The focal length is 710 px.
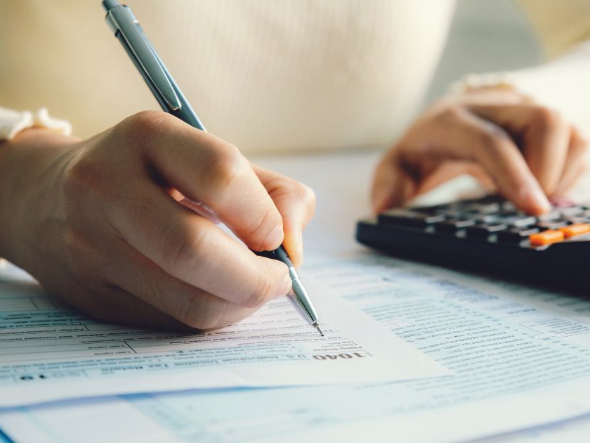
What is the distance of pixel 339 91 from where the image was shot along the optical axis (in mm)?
724

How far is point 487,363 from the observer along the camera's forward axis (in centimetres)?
25

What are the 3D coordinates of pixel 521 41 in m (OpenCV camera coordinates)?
(0.48, -0.38, 1.47)

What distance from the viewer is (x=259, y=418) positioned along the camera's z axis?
207mm

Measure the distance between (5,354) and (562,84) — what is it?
1.83 ft

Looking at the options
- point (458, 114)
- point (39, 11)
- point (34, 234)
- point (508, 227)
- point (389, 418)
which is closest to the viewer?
point (389, 418)

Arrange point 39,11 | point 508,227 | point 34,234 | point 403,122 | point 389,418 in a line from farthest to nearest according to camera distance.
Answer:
point 403,122 > point 39,11 > point 508,227 > point 34,234 > point 389,418

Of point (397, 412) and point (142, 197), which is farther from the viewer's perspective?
point (142, 197)

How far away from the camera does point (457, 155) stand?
514 millimetres

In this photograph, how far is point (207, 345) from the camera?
27cm

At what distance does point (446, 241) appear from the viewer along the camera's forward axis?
0.39m

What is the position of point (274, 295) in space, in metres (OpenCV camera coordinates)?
(-0.01, 0.03, 0.26)

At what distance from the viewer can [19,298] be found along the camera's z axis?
323mm

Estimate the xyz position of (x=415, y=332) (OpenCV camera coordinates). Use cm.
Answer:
(5, 4, 28)

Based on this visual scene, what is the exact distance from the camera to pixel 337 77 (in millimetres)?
710

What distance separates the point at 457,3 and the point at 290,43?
0.84 meters

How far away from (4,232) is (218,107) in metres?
0.38

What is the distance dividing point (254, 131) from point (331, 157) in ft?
0.29

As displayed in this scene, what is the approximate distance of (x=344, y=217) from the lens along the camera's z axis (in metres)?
0.51

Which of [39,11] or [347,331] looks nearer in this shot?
[347,331]

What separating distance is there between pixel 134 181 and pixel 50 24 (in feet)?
1.39

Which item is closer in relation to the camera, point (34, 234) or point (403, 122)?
point (34, 234)

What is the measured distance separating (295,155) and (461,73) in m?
0.83
